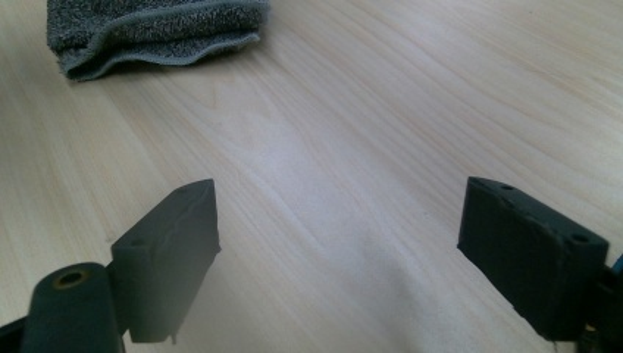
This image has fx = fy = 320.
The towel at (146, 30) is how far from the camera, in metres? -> about 0.205 metres
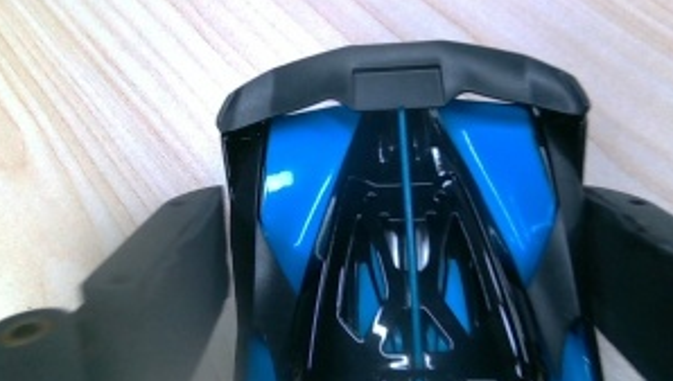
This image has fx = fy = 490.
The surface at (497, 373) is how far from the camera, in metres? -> about 0.070 metres
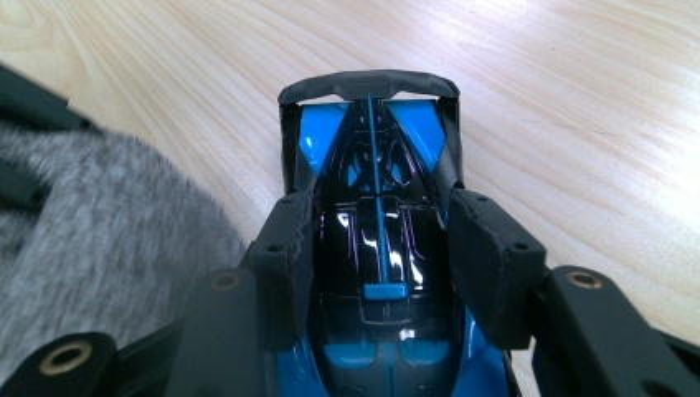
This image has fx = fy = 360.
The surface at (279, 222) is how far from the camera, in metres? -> about 0.081 metres
